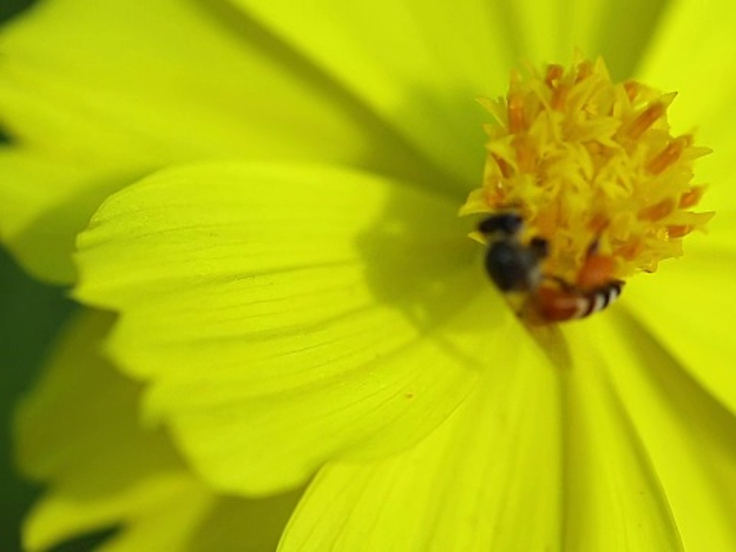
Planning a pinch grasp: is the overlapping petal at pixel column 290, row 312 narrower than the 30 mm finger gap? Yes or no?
Yes
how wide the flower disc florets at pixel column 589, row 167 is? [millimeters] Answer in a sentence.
Measured across, the flower disc florets at pixel column 589, row 167 comes to 10 mm.
